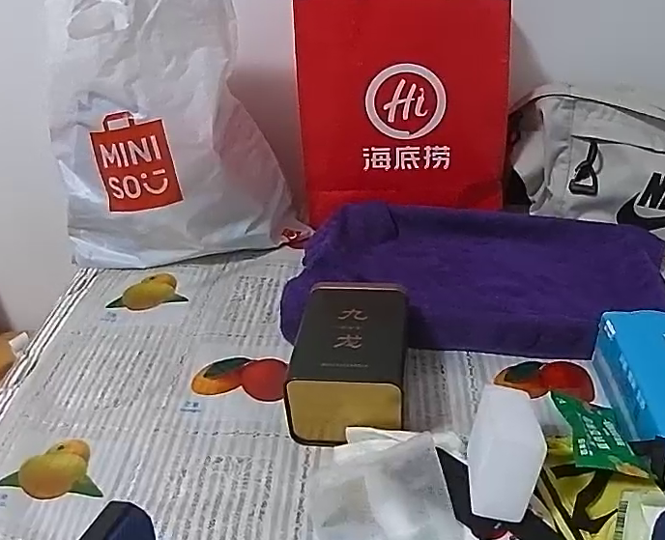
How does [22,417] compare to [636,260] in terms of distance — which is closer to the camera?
[22,417]

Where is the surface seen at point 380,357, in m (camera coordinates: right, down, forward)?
(0.032, 0.059, 0.394)

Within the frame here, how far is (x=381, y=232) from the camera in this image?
659mm

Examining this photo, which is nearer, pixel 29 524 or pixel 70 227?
pixel 29 524

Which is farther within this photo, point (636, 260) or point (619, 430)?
point (636, 260)

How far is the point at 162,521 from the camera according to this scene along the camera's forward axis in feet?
1.16

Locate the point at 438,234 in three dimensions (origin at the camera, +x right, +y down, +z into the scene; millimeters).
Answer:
(118, -41, 661)

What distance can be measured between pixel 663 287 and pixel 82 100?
594mm

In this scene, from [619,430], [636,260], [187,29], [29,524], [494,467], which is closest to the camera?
[494,467]

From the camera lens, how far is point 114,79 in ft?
1.70

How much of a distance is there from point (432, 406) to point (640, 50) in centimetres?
58.5

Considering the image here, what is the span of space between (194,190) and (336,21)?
0.23 m

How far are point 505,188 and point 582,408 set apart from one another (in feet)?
1.15

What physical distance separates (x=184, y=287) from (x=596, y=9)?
61.1 cm

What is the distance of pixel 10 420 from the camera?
1.446ft

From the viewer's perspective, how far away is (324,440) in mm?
411

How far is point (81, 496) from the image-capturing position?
0.37 meters

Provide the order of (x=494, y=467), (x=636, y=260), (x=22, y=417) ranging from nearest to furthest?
(x=494, y=467), (x=22, y=417), (x=636, y=260)

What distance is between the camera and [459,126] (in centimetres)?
63.0

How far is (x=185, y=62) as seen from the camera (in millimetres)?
530

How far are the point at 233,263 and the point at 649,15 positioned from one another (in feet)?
2.05

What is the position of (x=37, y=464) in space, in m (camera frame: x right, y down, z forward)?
(-0.231, 0.140, 0.398)

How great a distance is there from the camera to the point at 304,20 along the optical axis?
1.913ft
